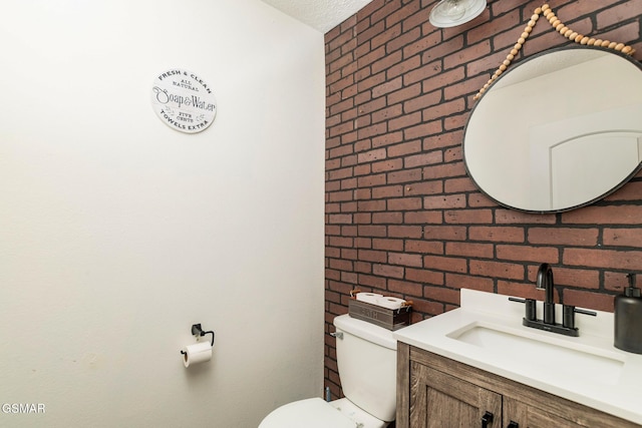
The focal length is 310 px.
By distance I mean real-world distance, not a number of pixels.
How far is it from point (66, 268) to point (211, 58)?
1176 mm

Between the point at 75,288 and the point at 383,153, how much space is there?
1.57m

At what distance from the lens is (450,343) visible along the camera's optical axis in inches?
39.1

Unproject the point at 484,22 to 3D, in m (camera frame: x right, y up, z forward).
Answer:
(0.71, 0.84, 1.36)

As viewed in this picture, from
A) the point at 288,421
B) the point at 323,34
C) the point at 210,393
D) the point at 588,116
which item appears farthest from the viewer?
the point at 323,34

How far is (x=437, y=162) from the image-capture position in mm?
1497

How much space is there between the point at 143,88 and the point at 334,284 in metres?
1.49

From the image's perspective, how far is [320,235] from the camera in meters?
2.09

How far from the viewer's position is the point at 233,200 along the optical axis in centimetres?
168

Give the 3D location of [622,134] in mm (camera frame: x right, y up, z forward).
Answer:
(989, 260, 1022)

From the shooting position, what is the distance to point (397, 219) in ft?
5.51

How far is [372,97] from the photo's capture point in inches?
71.9

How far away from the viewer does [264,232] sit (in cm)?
179

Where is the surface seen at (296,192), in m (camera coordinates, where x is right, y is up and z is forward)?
(-0.15, 0.13, 1.96)

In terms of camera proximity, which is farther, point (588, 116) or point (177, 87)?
point (177, 87)

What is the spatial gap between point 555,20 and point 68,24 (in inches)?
73.9

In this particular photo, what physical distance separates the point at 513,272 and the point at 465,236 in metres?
0.23

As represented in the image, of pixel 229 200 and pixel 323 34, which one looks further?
pixel 323 34

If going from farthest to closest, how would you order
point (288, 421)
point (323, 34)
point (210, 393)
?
point (323, 34)
point (210, 393)
point (288, 421)

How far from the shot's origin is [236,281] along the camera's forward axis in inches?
66.1

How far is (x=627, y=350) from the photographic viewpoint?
3.03ft

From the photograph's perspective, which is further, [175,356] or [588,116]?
[175,356]

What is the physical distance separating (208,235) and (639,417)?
1.58 metres
